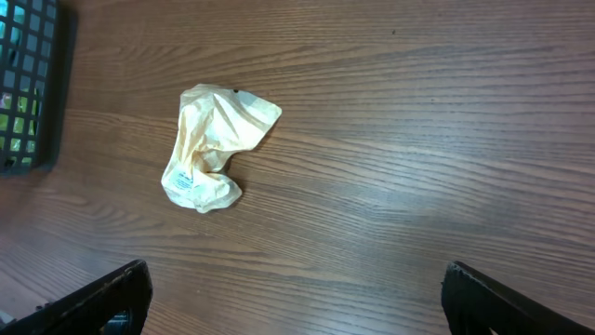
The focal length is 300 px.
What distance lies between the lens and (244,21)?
1.469 ft

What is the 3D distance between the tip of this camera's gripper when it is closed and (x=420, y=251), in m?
0.281

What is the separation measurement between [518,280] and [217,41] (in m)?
0.488

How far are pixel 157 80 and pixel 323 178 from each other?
333mm

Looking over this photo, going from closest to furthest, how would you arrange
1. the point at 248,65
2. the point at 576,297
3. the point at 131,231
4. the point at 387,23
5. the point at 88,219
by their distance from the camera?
the point at 576,297
the point at 387,23
the point at 248,65
the point at 131,231
the point at 88,219

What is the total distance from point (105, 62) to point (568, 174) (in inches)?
27.66

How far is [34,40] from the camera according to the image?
52.4 centimetres

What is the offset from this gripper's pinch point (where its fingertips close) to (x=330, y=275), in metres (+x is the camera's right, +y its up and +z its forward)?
(0.043, -0.099, 0.271)

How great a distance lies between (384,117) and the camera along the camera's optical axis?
0.359m

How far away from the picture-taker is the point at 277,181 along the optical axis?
1.325ft

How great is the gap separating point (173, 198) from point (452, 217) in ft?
1.174

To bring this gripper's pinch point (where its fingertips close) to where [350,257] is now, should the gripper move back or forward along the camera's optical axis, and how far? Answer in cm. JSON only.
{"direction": "forward", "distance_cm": 26.4}

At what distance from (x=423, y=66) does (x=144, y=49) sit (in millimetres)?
455

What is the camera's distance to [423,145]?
0.340m

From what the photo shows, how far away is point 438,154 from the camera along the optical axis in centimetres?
33.3

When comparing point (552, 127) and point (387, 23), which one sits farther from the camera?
point (387, 23)

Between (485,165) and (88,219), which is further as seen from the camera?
(88,219)

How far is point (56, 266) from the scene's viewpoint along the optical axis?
0.559 metres

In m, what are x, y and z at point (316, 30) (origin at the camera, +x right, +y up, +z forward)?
(0.029, 0.181, 0.402)

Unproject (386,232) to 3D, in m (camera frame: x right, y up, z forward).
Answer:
(0.105, -0.076, 0.346)

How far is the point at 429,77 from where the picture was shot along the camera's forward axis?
34.4 centimetres

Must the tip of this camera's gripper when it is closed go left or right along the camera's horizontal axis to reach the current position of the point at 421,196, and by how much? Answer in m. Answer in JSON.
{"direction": "right", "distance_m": 0.141}

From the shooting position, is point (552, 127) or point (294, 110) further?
point (294, 110)

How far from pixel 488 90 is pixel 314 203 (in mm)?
231

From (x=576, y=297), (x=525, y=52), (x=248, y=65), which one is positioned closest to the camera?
(x=576, y=297)

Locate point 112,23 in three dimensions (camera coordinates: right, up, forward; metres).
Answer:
(-0.342, 0.267, 0.562)

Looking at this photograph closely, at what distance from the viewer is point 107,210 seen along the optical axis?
520mm
